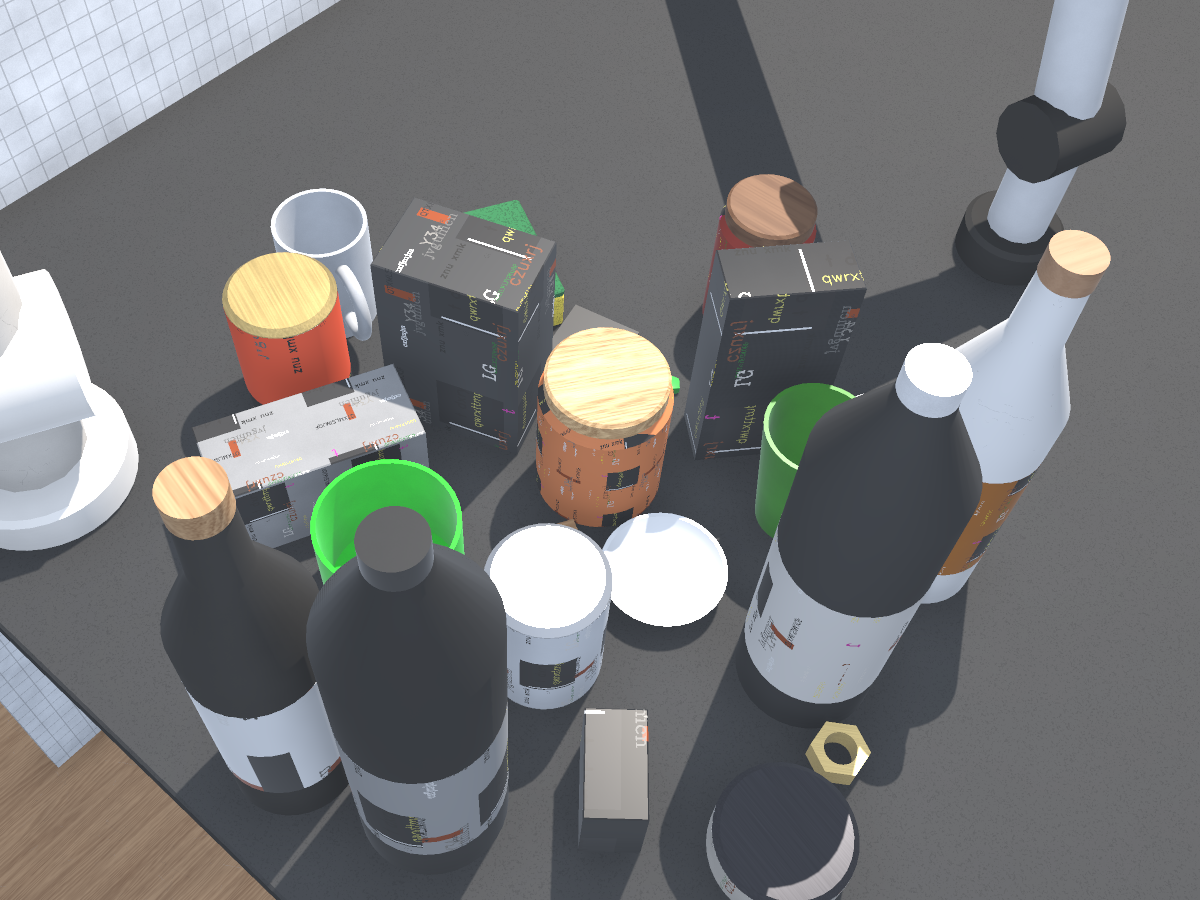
depth offset point (x=58, y=545) relative to the can near (x=782, y=836): 111 mm
depth reading for the bottle near (x=245, y=645): 567 mm
measured depth of point (x=776, y=504): 818 mm
depth margin point (x=42, y=660) over point (x=171, y=515): 280 mm
point (x=581, y=154) z distance from camera: 1060 mm
camera depth of point (x=746, y=580): 838 mm
